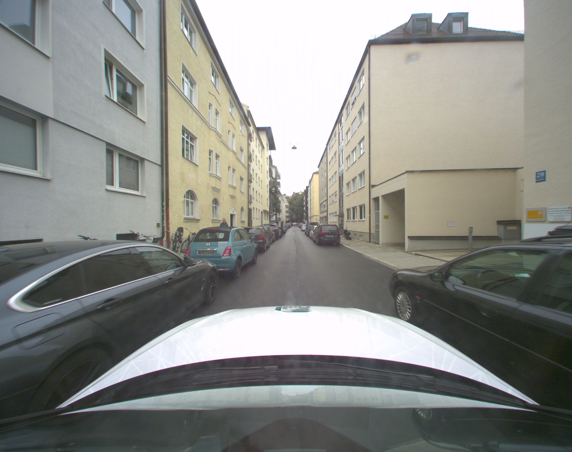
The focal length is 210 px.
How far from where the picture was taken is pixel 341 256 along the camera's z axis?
34.2ft

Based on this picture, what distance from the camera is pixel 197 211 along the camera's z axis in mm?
12935

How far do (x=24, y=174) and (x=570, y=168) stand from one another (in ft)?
38.1

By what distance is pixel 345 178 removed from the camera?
24.0 meters

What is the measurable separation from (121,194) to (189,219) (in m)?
4.65

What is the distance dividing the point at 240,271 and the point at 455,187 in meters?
11.2

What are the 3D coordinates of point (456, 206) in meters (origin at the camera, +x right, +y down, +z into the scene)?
(8.34, -0.91, 10.75)

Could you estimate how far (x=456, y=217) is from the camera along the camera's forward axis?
10.8 meters

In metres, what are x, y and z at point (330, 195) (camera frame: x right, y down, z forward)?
(6.43, -4.57, 33.77)

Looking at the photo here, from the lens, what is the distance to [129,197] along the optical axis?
7393 millimetres

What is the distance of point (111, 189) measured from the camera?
22.7 ft

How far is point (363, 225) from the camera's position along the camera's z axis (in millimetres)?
17798

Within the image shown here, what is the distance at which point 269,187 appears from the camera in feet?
150

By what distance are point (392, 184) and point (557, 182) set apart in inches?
312

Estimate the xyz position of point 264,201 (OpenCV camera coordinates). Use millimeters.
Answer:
(-4814, -4391, 40270)

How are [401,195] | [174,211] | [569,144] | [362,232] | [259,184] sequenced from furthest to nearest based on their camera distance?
[259,184] → [362,232] → [401,195] → [174,211] → [569,144]

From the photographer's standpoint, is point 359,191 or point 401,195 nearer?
point 401,195

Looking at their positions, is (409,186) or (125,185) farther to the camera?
(409,186)

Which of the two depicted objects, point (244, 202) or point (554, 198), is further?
point (244, 202)

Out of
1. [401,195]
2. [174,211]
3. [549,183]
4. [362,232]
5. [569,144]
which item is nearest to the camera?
[569,144]

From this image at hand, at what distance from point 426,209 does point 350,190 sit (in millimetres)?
11242

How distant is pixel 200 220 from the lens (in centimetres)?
1329

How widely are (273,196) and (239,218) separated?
3190cm
